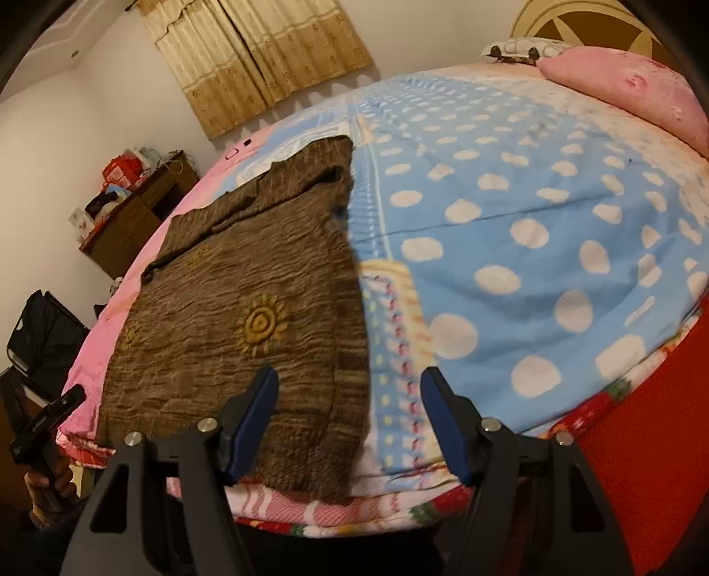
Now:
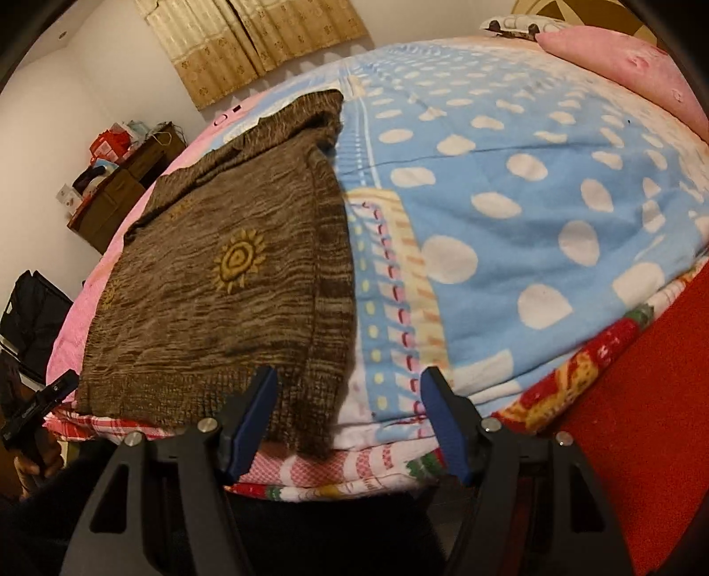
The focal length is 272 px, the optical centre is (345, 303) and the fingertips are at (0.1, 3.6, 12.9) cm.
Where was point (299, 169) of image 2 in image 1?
[314, 234]
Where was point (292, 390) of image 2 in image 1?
[316, 449]
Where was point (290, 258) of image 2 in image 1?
[310, 330]
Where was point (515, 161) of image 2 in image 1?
[518, 227]
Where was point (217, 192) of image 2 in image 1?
[234, 244]
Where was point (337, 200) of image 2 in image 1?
[352, 275]
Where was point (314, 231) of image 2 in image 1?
[331, 304]
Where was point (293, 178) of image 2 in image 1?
[309, 244]
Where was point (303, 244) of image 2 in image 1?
[322, 317]
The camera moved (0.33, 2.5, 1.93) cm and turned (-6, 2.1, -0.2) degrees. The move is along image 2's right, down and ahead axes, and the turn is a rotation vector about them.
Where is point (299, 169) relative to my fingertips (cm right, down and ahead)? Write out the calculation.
Match in image 1: (314, 234)
Lens distortion: too large to triangulate
Depth by eye ≈ 19.2 cm
Right of the camera ≈ -3.6 cm
Down from the camera ≈ -10.4 cm
Offset = (right, down, depth) - fingertips = (-3.6, -10.4, 19.2) - (0.1, 3.6, 12.9) = (-3.7, -14.0, 6.3) cm
Would the fingertips close on that exact spot? no
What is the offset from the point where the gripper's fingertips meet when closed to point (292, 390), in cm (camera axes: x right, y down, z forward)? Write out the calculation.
Match in image 1: (316, 449)
Lens distortion: too large to triangulate
Depth by eye ≈ 11.8 cm
Right of the camera ≈ -2.4 cm
Down from the camera ≈ 4.0 cm
Offset = (right, down, depth) - fingertips = (-2.4, 4.0, 11.8) - (0.1, 3.6, 12.9) = (-2.5, 0.4, -1.1) cm
Would the fingertips close on that exact spot? maybe
